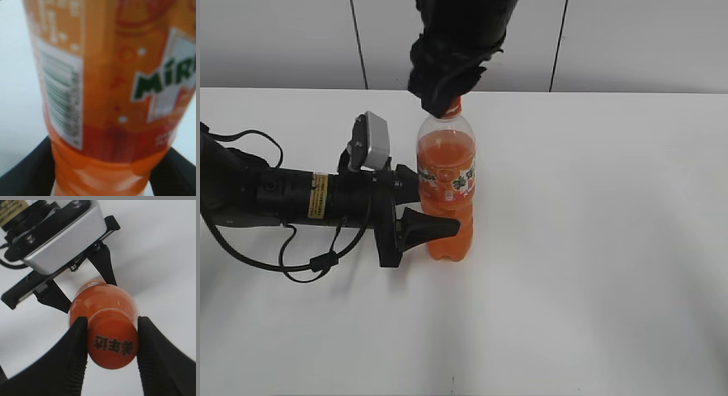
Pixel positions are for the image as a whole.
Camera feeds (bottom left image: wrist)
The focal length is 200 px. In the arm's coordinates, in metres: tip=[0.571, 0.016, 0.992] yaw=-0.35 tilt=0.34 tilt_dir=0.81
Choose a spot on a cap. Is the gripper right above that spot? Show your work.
Cap: at (113, 344)
Going straight down, the gripper lands at: (113, 332)
Error right in the picture ~ -0.003 m
Error up in the picture ~ 0.000 m
Picture right, in the arm's axes = (cos(yaw), sin(yaw)) = (cos(-0.35), sin(-0.35)) = (0.939, -0.343)
Picture up, in the arm's axes = (-sin(yaw), cos(yaw)) = (0.343, 0.939)
Move = error right * picture right + error up * picture up = -0.003 * (0.939, -0.343) + 0.000 * (0.343, 0.939) = (-0.003, 0.001) m
New position = tip + move = (0.571, 0.016) + (-0.003, 0.001) = (0.568, 0.017) m
Length of the move = sqrt((-0.003)**2 + 0.001**2) = 0.003 m
Lined up (within 0.02 m)? 0.003 < 0.02, so yes
